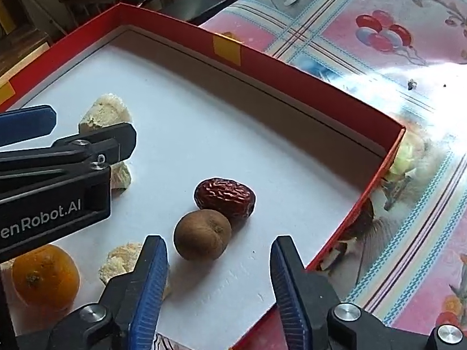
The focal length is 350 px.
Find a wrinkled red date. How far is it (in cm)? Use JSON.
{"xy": [230, 197], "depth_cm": 15.7}
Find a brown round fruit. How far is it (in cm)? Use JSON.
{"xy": [202, 233], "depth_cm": 14.4}
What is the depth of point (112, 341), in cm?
7.1
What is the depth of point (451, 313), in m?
0.119
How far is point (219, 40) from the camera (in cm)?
22.1
